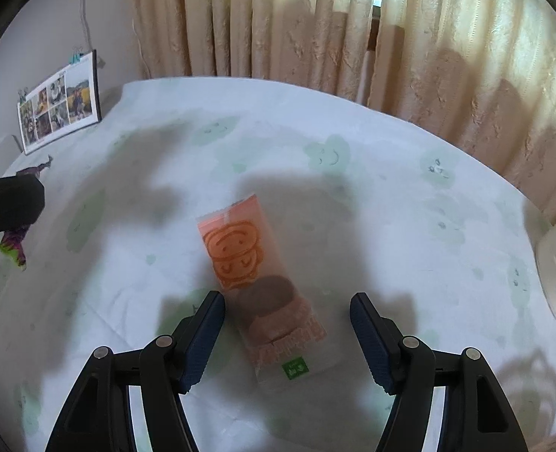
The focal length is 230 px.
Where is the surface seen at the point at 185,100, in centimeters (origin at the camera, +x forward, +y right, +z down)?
(27.9, -13.4, -18.0)

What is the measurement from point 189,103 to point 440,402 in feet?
1.317

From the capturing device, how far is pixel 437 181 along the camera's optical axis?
0.625ft

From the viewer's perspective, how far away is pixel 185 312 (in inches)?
4.59

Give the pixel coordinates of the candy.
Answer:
(14, 248)

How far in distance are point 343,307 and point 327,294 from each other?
1.2 cm

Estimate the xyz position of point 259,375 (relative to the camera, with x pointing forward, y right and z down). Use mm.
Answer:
(94, -10, 71)

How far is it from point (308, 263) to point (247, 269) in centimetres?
3.8

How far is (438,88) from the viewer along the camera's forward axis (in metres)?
0.472

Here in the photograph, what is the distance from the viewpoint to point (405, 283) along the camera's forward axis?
0.128 m

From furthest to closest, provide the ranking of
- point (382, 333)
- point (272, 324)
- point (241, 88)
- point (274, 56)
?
point (274, 56) > point (241, 88) > point (272, 324) > point (382, 333)

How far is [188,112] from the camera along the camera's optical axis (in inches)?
10.51

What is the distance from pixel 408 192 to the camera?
179 mm

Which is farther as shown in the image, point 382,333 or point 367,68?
point 367,68

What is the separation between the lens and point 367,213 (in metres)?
0.162

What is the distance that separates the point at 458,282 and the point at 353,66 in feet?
1.993

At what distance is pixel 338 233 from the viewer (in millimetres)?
152

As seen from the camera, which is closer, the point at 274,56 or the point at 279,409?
the point at 279,409
